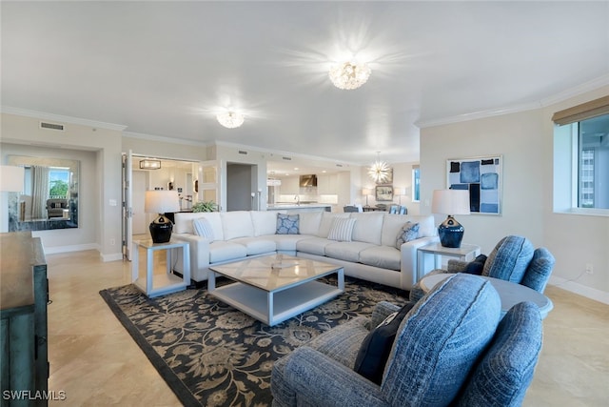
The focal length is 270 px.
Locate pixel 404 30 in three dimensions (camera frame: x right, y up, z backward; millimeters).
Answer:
(822, 1417, -2199)

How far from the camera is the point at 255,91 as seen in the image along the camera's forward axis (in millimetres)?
3529

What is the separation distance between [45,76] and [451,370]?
4.46 m

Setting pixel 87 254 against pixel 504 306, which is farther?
pixel 87 254

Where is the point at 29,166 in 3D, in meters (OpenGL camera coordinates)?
(-5.44, 0.74, -5.33)

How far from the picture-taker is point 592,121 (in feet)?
11.5

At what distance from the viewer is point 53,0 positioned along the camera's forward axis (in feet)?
6.22

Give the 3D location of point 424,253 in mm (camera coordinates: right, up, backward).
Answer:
(1419, -583, -3168)

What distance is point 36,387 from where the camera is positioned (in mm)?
989

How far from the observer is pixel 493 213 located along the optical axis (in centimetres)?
428

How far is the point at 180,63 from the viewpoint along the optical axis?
2.76 meters

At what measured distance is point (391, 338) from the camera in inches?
37.1

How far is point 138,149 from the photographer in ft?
18.8

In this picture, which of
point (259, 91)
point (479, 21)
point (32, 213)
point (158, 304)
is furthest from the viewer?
point (32, 213)

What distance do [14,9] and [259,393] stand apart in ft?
10.4

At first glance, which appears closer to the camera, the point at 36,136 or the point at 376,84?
the point at 376,84

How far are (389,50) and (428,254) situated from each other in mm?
2323

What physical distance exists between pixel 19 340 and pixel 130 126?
5182 mm

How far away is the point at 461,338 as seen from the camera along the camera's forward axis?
73cm

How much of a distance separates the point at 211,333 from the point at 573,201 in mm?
4835

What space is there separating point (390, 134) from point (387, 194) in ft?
16.6

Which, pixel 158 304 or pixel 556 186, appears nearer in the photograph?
pixel 158 304

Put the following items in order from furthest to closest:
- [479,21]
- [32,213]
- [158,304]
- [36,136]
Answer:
[32,213]
[36,136]
[158,304]
[479,21]
